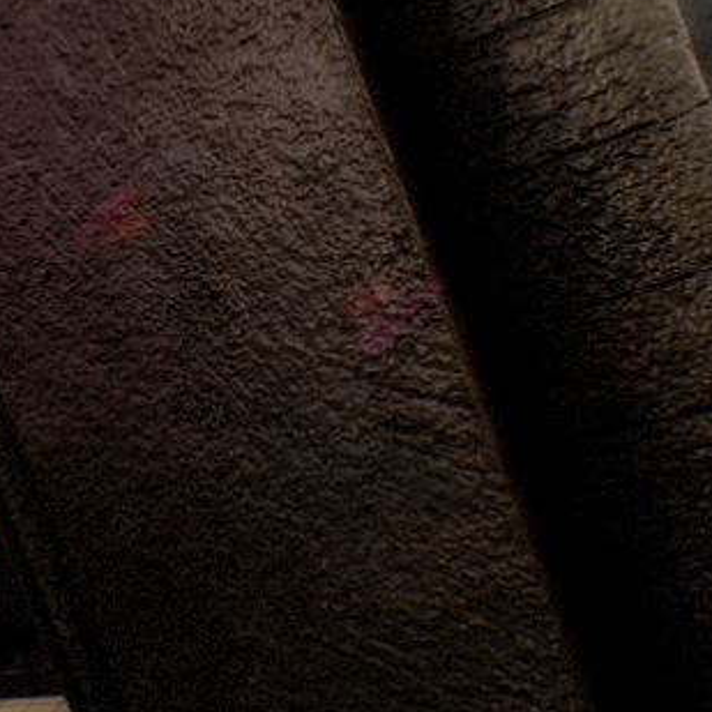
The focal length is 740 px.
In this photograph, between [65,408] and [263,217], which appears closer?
[263,217]

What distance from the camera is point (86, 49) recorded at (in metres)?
1.94

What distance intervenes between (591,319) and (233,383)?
1.04 meters

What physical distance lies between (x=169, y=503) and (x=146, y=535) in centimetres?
16

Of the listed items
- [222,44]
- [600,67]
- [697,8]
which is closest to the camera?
[222,44]

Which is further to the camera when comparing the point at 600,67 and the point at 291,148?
the point at 600,67

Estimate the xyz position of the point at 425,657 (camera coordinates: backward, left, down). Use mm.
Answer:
(-2303, -170, 839)

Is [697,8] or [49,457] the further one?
[697,8]

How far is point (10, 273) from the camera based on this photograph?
225 centimetres

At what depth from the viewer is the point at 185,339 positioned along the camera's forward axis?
7.10 feet

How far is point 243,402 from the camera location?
2.18 meters

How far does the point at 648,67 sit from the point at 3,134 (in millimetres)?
1881

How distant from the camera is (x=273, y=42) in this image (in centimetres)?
182

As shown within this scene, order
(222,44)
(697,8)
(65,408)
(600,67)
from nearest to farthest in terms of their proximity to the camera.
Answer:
(222,44), (600,67), (65,408), (697,8)

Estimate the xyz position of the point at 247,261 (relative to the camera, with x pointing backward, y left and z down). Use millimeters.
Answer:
(-2037, 312, -273)

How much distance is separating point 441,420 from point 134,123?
1.18 meters

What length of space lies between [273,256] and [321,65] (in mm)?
527

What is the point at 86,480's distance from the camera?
2.43 metres

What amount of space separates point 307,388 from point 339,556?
516mm

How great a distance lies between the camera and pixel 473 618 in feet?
7.29

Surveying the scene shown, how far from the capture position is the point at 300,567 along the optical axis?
7.60ft

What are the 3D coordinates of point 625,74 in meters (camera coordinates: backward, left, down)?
(-2.06, -0.71, -0.77)

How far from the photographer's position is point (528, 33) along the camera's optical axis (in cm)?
204
